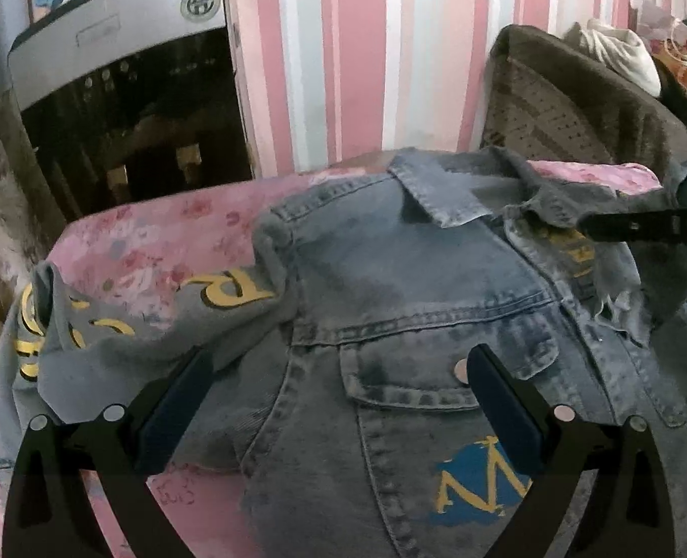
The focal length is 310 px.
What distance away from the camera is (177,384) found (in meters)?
0.080

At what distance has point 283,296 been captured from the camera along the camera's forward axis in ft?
0.542

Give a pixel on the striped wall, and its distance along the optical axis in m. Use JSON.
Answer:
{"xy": [337, 40], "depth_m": 0.546}

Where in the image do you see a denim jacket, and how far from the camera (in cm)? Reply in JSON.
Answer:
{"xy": [413, 302], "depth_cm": 18.8}

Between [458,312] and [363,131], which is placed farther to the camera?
[363,131]

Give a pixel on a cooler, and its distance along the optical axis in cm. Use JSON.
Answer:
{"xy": [120, 89], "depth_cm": 27.0}

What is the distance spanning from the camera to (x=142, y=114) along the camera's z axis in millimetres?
316

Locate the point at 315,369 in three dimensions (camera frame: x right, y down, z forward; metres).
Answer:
(-0.015, 0.048, 0.159)

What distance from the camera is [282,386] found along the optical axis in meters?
0.142

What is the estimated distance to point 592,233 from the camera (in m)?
0.159

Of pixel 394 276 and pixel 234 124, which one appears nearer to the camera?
pixel 394 276

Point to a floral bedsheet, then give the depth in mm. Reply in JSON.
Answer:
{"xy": [145, 240], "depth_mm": 252}

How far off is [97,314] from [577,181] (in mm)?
535

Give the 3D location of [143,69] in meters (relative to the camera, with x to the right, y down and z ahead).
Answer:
(-0.251, -0.260, 0.263)

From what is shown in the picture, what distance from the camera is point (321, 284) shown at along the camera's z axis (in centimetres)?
20.1

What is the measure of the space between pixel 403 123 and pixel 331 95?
0.691 ft

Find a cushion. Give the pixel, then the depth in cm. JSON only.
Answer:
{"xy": [563, 100], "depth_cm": 46.2}

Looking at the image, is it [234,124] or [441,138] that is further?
[441,138]

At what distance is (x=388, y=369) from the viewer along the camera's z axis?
0.157 metres

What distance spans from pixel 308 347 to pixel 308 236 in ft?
0.245

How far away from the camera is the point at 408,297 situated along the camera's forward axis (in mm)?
191

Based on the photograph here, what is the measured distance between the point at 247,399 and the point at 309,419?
0.030 meters
